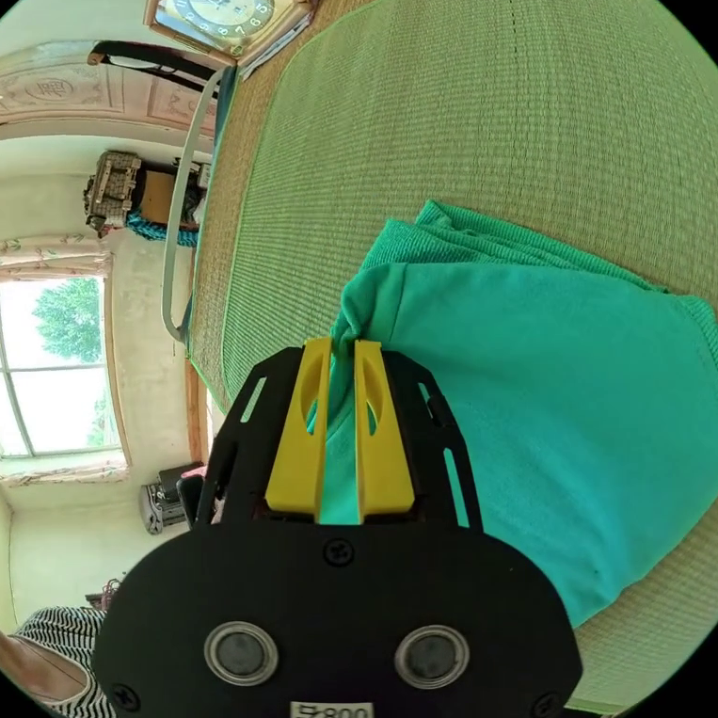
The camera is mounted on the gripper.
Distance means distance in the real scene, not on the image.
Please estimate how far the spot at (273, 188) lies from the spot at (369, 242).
0.24 m
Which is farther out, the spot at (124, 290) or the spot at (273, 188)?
the spot at (124, 290)
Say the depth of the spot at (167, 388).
2.67 m
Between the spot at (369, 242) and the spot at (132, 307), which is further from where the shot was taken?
the spot at (132, 307)
